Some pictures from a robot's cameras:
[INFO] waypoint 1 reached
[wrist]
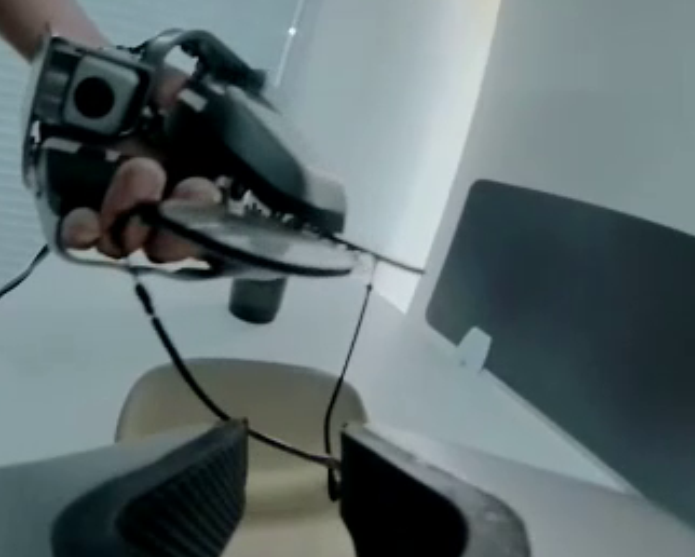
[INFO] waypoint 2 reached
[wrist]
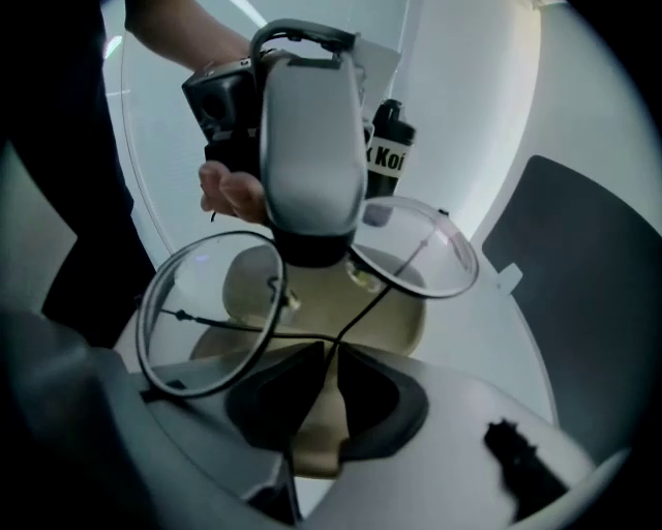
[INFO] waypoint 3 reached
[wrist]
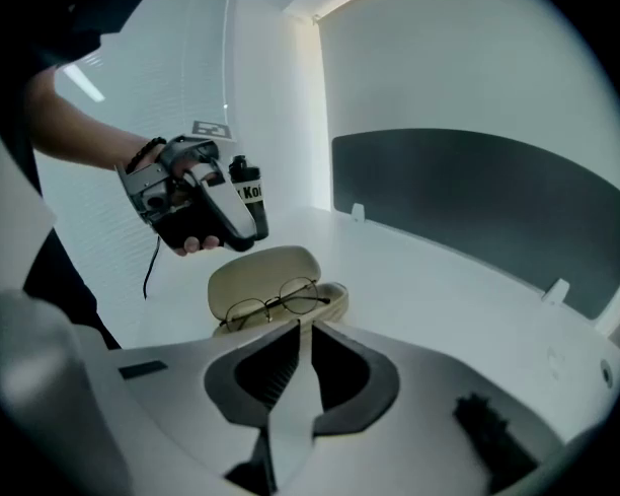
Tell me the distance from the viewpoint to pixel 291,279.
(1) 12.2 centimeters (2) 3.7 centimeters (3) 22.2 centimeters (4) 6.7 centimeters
3
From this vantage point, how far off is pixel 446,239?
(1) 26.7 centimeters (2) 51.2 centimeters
1
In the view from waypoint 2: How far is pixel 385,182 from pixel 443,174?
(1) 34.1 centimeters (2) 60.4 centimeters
1
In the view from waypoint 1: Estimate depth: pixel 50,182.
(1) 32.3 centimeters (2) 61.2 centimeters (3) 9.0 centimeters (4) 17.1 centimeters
3
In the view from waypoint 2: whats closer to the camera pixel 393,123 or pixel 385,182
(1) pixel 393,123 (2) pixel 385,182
1
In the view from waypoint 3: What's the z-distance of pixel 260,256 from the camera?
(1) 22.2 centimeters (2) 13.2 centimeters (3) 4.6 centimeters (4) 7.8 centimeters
1
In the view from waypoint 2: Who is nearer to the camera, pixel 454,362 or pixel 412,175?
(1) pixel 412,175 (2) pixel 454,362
2
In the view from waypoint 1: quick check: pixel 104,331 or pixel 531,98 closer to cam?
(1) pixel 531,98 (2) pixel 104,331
2
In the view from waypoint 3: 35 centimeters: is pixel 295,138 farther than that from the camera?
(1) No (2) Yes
2
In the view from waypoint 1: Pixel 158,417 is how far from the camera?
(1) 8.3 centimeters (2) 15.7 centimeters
2
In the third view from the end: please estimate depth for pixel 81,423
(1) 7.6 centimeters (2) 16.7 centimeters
2
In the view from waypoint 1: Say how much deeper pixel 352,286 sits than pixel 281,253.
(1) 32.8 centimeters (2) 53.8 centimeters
2
